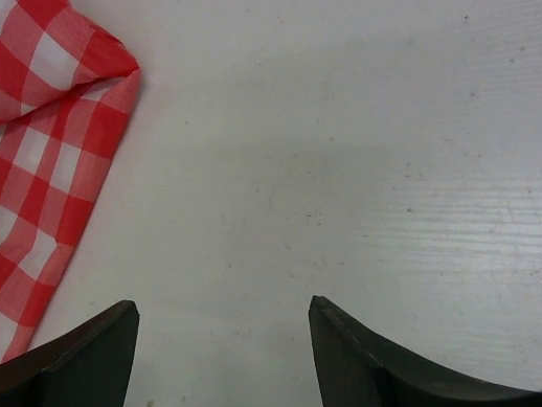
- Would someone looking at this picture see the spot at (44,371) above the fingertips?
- No
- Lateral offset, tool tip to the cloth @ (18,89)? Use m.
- Left by 0.147 m
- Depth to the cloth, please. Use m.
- Approximately 0.286 m
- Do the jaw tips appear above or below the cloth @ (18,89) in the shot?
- Below
